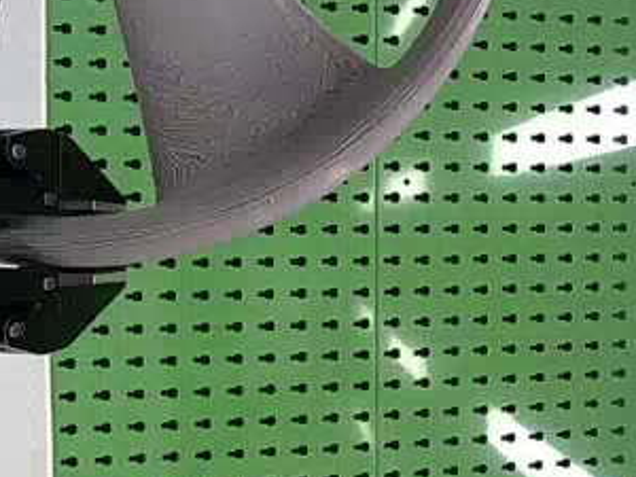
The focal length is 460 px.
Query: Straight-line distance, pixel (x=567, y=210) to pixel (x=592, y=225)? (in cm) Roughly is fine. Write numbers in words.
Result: six centimetres
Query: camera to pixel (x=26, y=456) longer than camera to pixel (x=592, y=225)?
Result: no
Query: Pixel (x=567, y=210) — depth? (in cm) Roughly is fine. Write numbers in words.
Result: seventy-seven centimetres
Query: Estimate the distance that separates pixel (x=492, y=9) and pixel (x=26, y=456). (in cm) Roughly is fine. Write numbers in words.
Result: ninety-six centimetres
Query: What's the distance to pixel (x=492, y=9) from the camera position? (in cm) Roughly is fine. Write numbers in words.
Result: seventy-five centimetres
